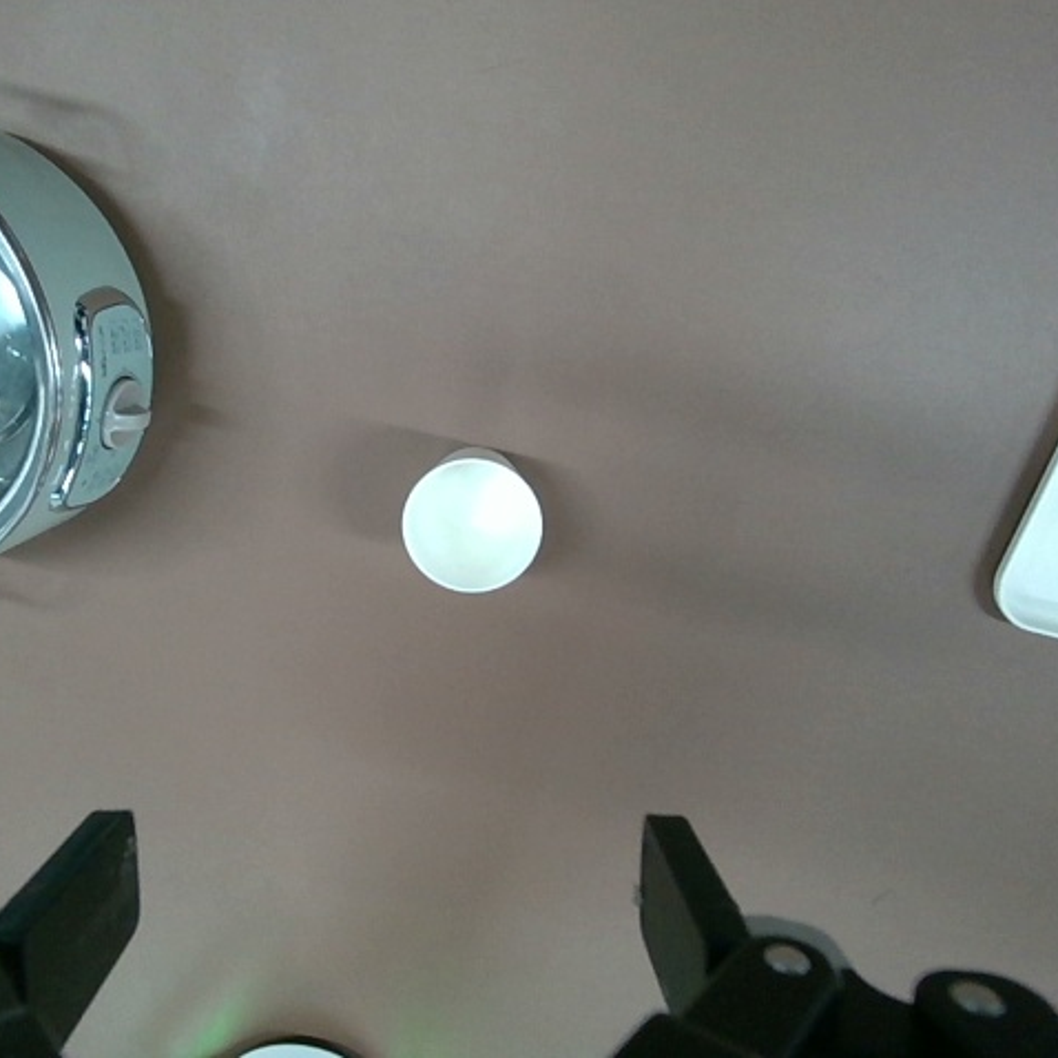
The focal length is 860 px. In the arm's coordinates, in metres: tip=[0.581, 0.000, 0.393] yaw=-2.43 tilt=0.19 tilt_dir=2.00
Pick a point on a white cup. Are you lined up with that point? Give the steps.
White cup: pixel (472, 521)
Going straight down, the gripper lands at: (453, 492)
Gap right in the image ~ 0.010 m
Gap up in the image ~ -0.016 m
Image right, in the arm's axes = (cos(yaw), sin(yaw)) = (cos(-2.43), sin(-2.43)) = (-0.757, -0.653)
Image up, in the arm's axes = (-sin(yaw), cos(yaw)) = (0.653, -0.757)
Move = gap right * image right + gap up * image up = 0.010 * (-0.757, -0.653) + (-0.016) * (0.653, -0.757) = (-0.018, 0.006) m
Target = tip + move = (0.581, 0.000) + (-0.018, 0.006) = (0.563, 0.006) m
Length of the move = sqrt((-0.018)**2 + 0.006**2) = 0.019 m
Lined up (within 0.02 m)? 0.019 < 0.02, so yes
